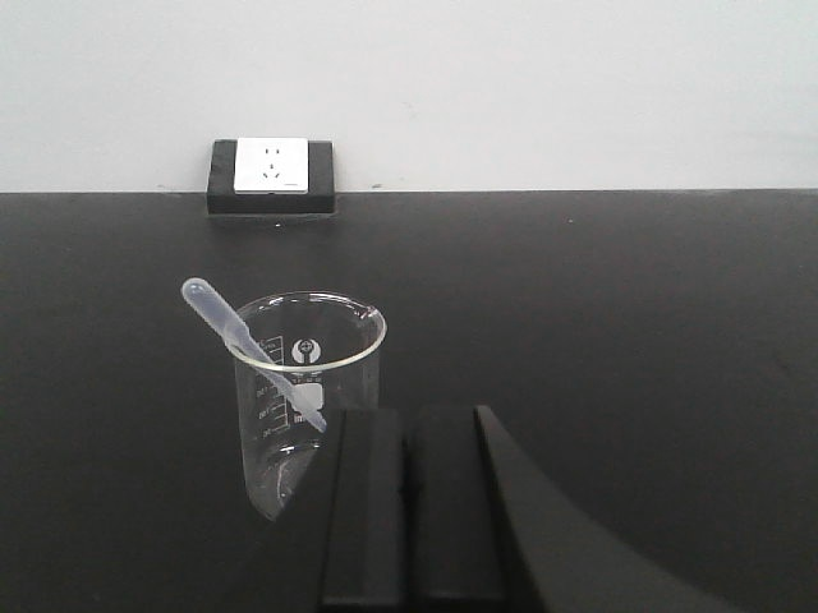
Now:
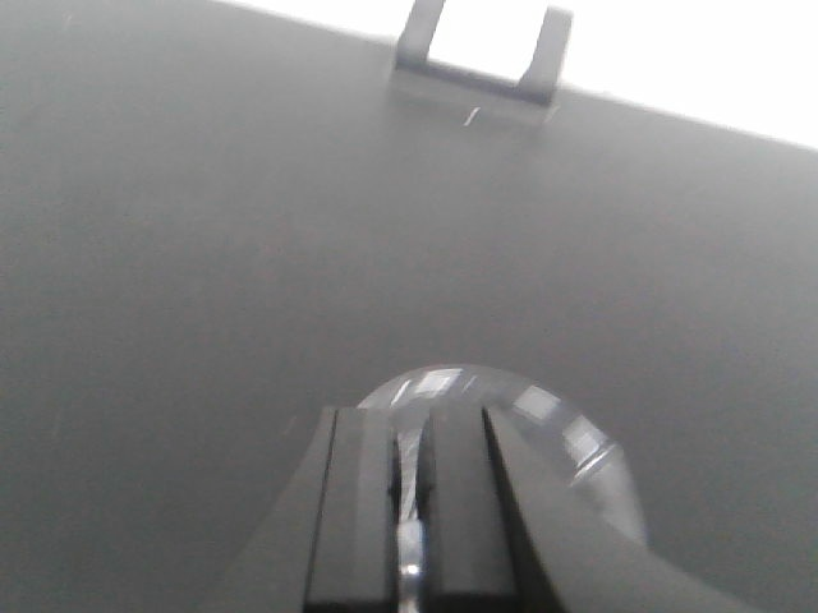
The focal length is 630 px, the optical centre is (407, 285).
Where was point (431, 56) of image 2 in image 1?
[237, 189]
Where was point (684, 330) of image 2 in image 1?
[450, 302]
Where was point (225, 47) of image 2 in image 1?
[68, 221]
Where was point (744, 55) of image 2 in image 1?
[454, 142]
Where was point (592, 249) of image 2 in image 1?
[383, 276]
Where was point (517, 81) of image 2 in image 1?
[306, 190]
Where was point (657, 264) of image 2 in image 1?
[428, 274]
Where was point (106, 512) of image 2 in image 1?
[84, 477]
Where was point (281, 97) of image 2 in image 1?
[126, 242]
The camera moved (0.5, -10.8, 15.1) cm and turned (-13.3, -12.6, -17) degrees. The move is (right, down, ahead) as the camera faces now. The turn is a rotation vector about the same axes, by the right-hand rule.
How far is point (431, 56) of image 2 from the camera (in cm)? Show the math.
Same point in image 1: (237, 189)
Lens distortion: small
Corrected for the turn = (237, 189) rotated by (13.3, 12.6, 17) degrees = (430, 10)
Disparity in y = 10 − 56 = -46 px
Pixels from centre = 10 − 285 = -275 px
Depth = (focal length × move down − pixels from centre × move ahead) ÷ disparity = (630 × (-10.8) − (-275) × 15.1) ÷ (-46) = (-6804 − (-4152.5)) ÷ (-46) = -2651.5 ÷ (-46) = 57.6 cm
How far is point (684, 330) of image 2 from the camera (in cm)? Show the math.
Same point in image 1: (450, 302)
Lens distortion: small
Corrected for the turn = (450, 302) rotated by (13.3, 12.6, 17) degrees = (609, 187)
Disparity in y = 187 − 330 = -143 px
Pixels from centre = 187 − 285 = -98 px
Depth = (focal length × move down − pixels from centre × move ahead) ÷ disparity = (630 × (-10.8) − (-98) × 15.1) ÷ (-143) = (-6804 − (-1479.8)) ÷ (-143) = -5324.2 ÷ (-143) = 37.2 cm
